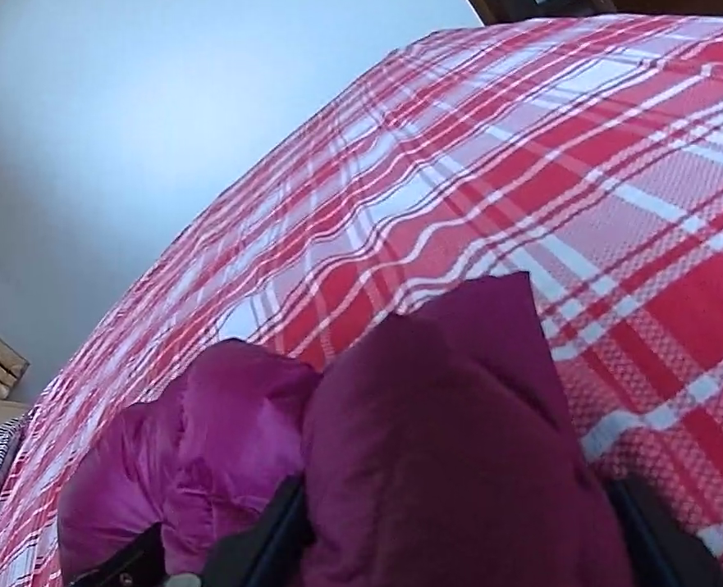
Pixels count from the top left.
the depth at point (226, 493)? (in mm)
Close to 133 mm.

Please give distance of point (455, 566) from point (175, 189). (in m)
2.299 m

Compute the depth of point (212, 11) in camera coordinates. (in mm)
Its depth is about 1820 mm.

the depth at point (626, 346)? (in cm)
Around 12.8 cm.

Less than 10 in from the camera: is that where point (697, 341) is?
Yep

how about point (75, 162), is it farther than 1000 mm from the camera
Yep

